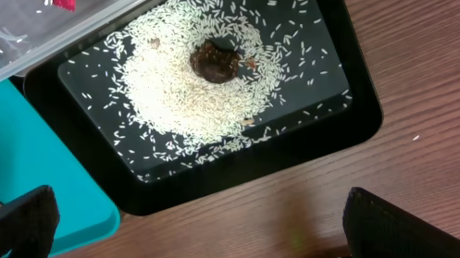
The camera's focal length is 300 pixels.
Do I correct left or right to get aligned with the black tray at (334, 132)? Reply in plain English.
I'm going with right.
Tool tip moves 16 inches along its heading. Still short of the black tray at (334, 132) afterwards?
No.
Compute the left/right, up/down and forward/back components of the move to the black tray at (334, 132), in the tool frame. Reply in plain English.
Move the gripper 4.9 inches right, 3.1 inches down and 6.6 inches forward.
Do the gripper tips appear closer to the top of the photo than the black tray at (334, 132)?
No.
